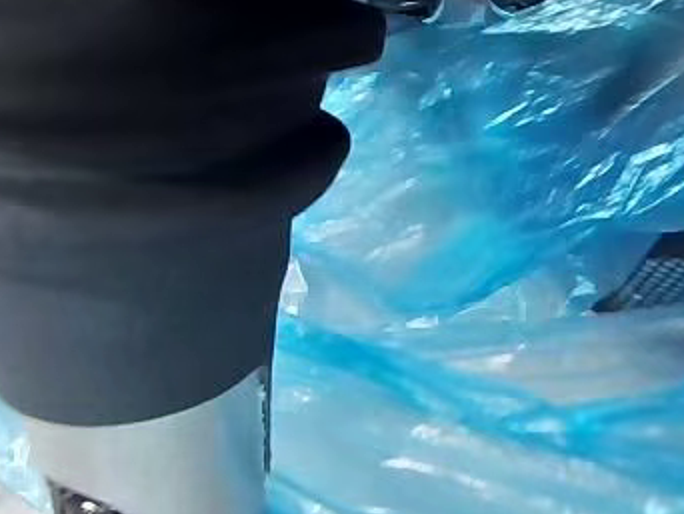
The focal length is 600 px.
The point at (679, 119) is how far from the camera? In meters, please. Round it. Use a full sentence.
From the viewpoint of this photo, the point at (679, 119) is 0.13 m away.
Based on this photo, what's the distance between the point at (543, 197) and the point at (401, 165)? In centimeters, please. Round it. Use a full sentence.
The direct distance between the point at (543, 197) and the point at (401, 165) works out to 4 cm.
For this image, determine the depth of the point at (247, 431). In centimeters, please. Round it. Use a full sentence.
Measured from the camera, the point at (247, 431) is 11 cm away.
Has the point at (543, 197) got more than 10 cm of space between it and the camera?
yes
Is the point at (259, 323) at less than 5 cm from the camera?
no
